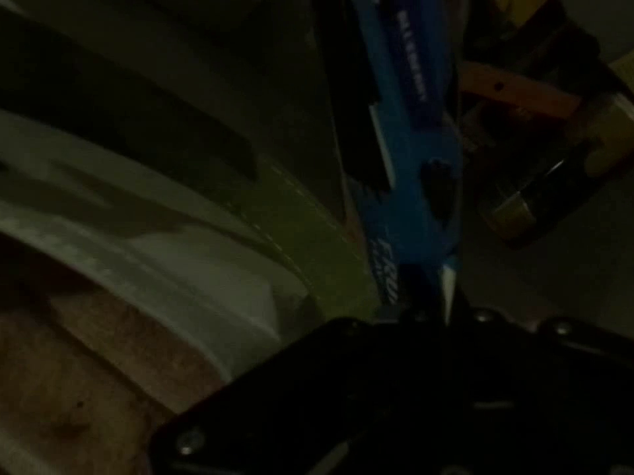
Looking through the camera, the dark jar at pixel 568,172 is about 15.2 inches away.
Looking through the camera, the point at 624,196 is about 17.4 inches away.
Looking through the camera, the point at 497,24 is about 13.7 inches away.
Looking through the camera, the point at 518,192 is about 15.9 inches away.
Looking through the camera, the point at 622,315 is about 19.6 inches away.
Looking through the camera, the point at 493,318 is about 5.0 inches away.
